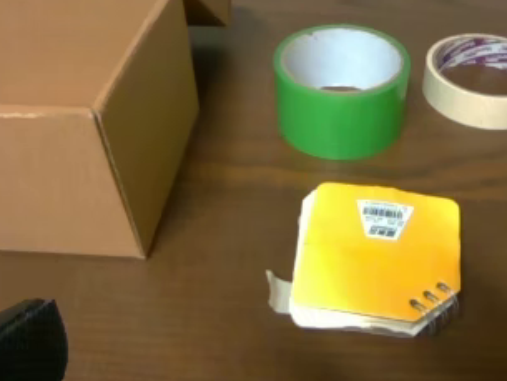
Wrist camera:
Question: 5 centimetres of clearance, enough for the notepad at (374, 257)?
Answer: No

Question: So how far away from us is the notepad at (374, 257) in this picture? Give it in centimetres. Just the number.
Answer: 27.1

